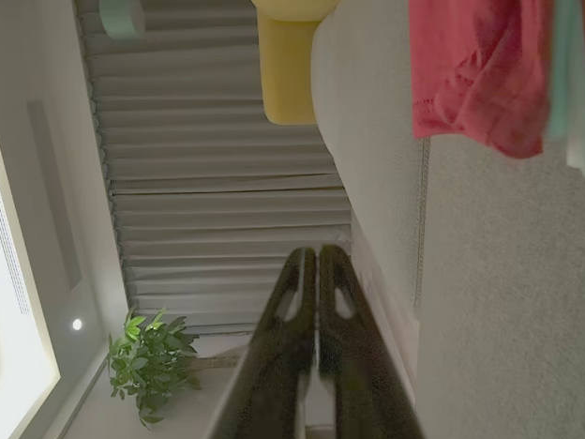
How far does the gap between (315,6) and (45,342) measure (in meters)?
2.993

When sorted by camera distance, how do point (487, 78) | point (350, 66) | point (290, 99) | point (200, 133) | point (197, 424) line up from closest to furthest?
point (487, 78) < point (350, 66) < point (290, 99) < point (197, 424) < point (200, 133)

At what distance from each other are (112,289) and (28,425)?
1.309m

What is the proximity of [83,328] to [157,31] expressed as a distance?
2.549 meters

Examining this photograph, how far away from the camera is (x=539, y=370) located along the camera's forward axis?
0.675 ft

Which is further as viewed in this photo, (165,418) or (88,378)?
(88,378)

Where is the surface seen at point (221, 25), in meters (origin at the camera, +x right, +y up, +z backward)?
(-0.534, 1.465, -3.535)

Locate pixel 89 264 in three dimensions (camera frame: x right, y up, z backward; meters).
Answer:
(-1.777, -0.400, -4.122)

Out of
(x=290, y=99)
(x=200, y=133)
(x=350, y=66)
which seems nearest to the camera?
(x=350, y=66)

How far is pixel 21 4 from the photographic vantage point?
3.312 m

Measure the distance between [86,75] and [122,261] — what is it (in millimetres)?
1578

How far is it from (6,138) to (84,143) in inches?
27.84

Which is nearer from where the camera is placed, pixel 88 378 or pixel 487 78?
pixel 487 78

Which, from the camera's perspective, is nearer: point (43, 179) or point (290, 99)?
point (290, 99)

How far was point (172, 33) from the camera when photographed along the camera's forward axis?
139.97 inches

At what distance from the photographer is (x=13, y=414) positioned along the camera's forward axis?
301.3 cm

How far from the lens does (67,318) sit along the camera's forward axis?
379.0 cm

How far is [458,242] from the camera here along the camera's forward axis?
0.990 ft

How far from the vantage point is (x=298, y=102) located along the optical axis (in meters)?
2.868

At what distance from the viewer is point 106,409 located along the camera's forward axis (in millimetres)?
3523

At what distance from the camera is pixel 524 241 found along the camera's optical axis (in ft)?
0.707

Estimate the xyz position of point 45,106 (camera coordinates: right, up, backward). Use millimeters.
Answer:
(-1876, 859, -3586)

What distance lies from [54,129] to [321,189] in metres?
2.172
